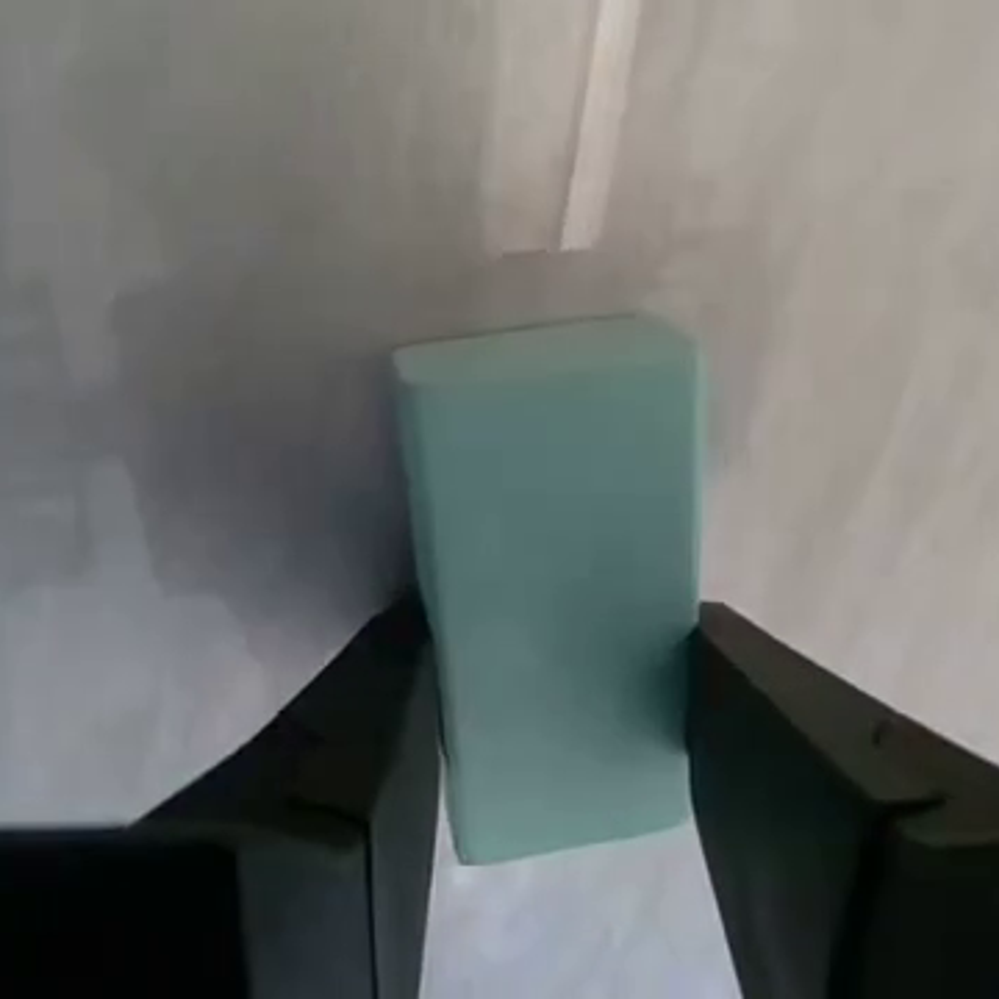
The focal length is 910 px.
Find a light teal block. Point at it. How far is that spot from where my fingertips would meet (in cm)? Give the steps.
Where the fingertips would meet: pixel (541, 650), depth ≈ 10.9 cm
Light teal block: pixel (553, 425), depth ≈ 8.5 cm
Forward = object depth − fingertip depth = 8.5 − 10.9 = -2.4 cm
Right of the fingertips ≈ -0.1 cm
Down from the fingertips ≈ -2.5 cm
Distance = √(forward² + right² + down²) = √((-2.4)² + (-0.1)² + (-2.5)²) = 3.5 cm
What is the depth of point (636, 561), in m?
0.091
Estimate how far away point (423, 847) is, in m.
0.095
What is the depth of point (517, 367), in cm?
8.6
